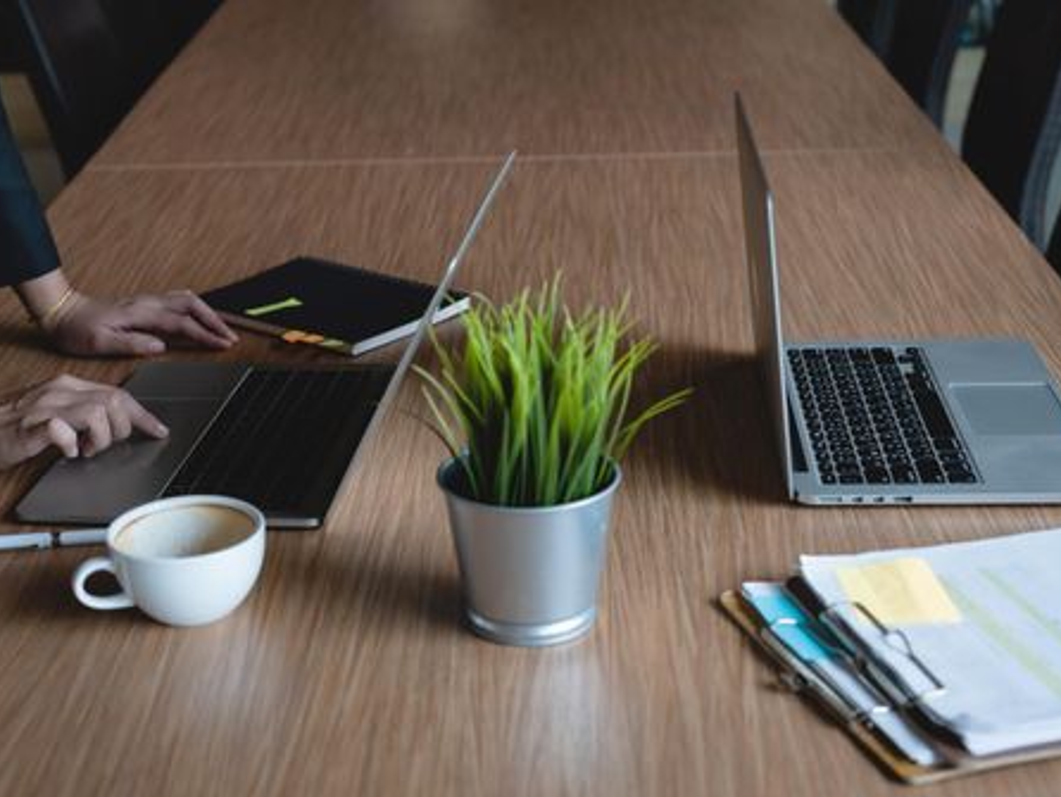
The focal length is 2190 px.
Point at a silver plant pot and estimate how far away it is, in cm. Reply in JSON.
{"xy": [529, 565], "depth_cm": 121.2}
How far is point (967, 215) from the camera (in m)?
1.905
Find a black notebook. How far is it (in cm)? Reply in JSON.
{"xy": [329, 305], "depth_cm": 169.8}
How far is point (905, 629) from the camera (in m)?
1.225
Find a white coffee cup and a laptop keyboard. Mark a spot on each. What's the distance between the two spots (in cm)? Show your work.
White coffee cup: pixel (179, 560), depth ≈ 123.1 cm
Laptop keyboard: pixel (284, 436), depth ≈ 147.4 cm
Difference across the image ≈ 7.4 cm
Depth difference = 147.4 − 123.1 = 24.3 cm
Distance = √(difference across the image² + depth difference²) = √(7.4² + 24.3²) = 25.4 cm
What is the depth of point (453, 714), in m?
1.196
